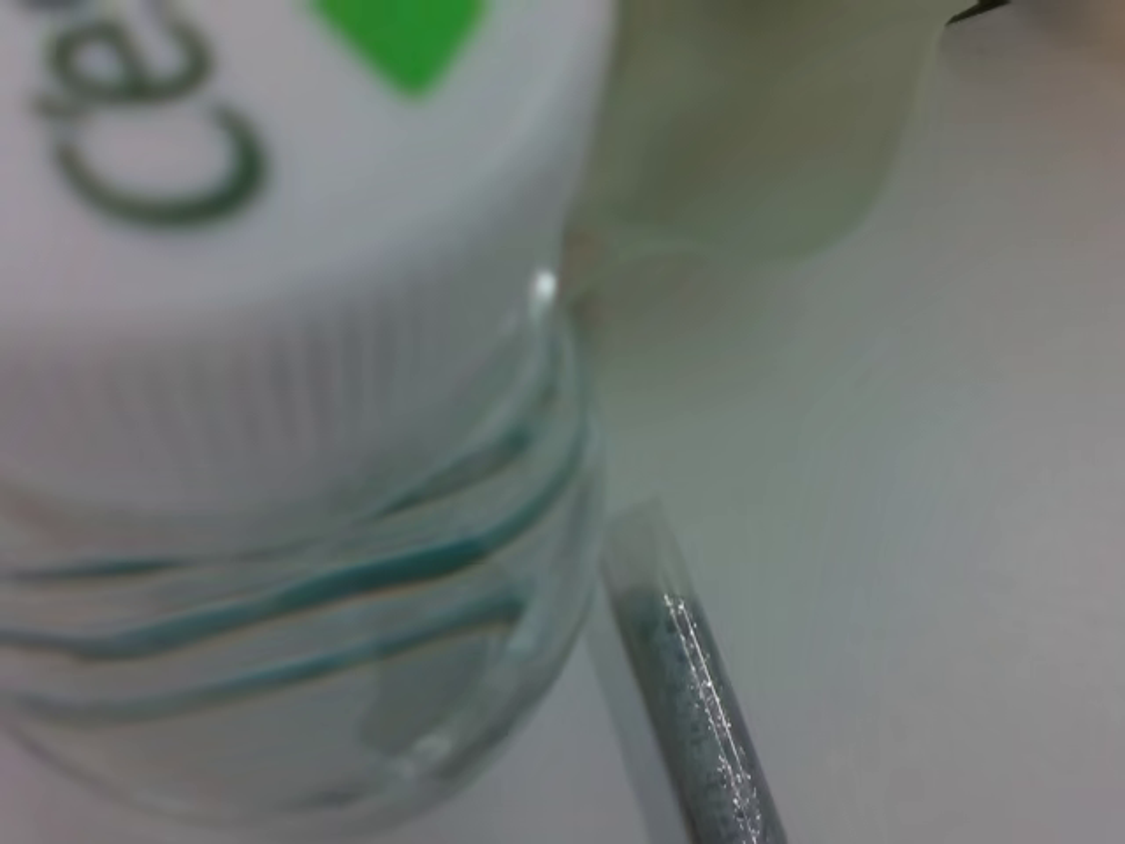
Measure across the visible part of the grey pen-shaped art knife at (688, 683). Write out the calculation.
Actual size ≈ 1.6 cm
Endpoints: (647, 699), (724, 671)
Size in the image = √((724 - 647)² + (699 - 671)²) = 82 px
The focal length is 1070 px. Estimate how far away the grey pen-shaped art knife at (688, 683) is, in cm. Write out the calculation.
Depth = focal length · actual size / size in the image = 1070 · 1.6 / 82 = 20.9 cm
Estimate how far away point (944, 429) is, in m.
0.238
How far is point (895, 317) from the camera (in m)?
0.246
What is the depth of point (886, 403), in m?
0.238
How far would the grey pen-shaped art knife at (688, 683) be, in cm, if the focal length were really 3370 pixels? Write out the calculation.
Depth = focal length · actual size / size in the image = 3370 · 1.6 / 82 = 65.8 cm
